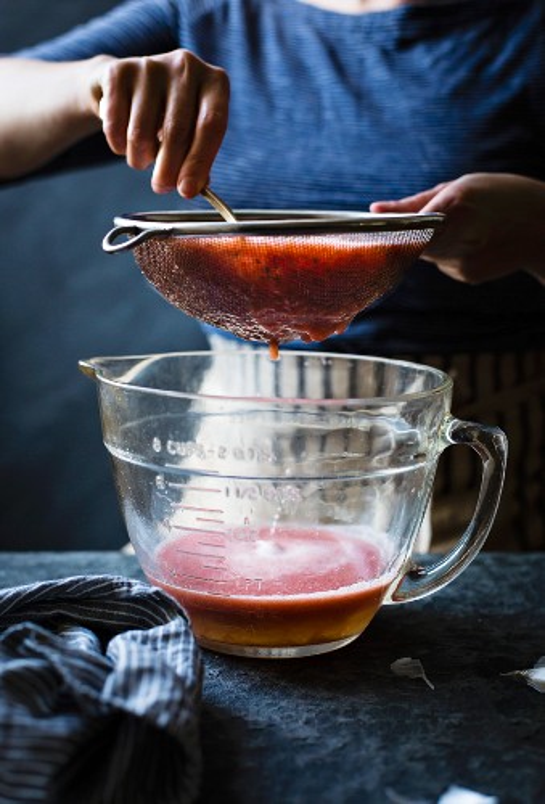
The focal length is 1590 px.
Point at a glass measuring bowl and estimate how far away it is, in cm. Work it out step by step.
Pixel: (283, 489)
Edges: (113, 457), (489, 521)
Apparent span = √((489 − 113)² + (521 − 457)²) = 381 px
Real span ≈ 21.5 cm
Distance from the camera = focal length × real span ÷ apparent span = 1590 × 21.5 ÷ 381 = 89.7 cm
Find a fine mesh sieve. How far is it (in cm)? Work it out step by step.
Pixel: (274, 266)
Edges: (103, 246), (412, 262)
Apparent span = √((412 − 103)² + (262 − 246)²) = 309 px
Real span ≈ 18.4 cm
Distance from the camera = focal length × real span ÷ apparent span = 1590 × 18.4 ÷ 309 = 94.7 cm
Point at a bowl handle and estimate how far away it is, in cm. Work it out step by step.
Pixel: (479, 520)
Edges: (422, 597), (497, 428)
Apparent span = √((497 − 422)² + (597 − 428)²) = 185 px
Real span ≈ 10.5 cm
Distance from the camera = focal length × real span ÷ apparent span = 1590 × 10.5 ÷ 185 = 90.2 cm
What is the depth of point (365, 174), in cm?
124.2
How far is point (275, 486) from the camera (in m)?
0.885
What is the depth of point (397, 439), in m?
0.882
